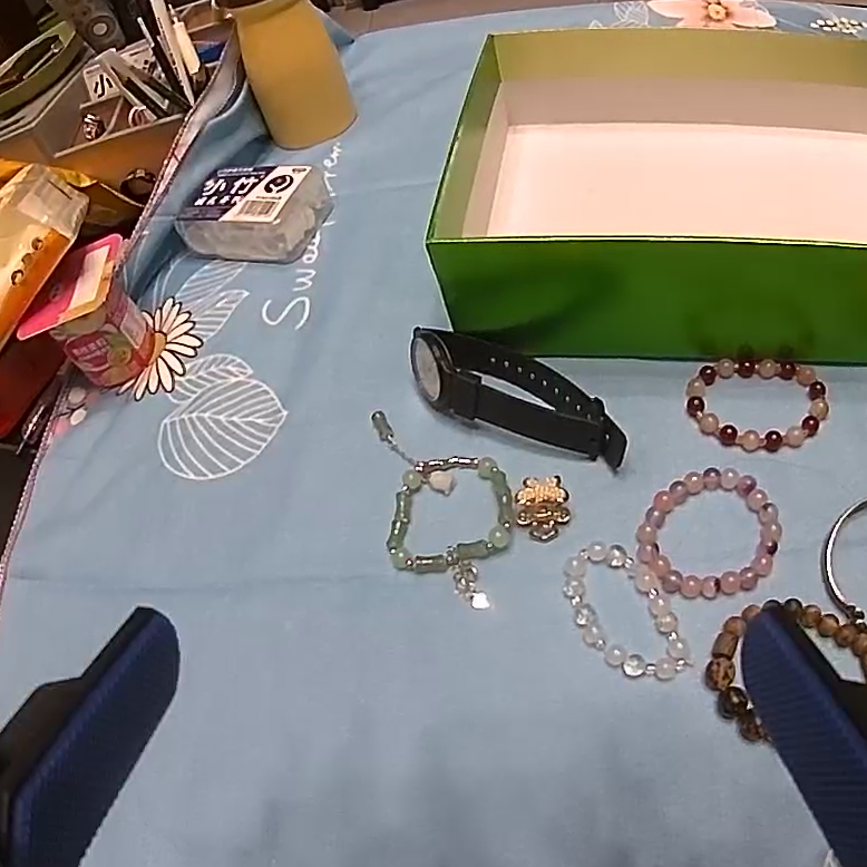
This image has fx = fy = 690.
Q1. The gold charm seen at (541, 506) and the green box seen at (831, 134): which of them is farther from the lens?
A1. The green box.

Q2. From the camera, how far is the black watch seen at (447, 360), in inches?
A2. ~11.5 in.

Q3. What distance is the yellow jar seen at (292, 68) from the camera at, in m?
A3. ~0.430 m.

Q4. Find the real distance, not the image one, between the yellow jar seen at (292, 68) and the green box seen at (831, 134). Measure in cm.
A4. ~37.2 cm.

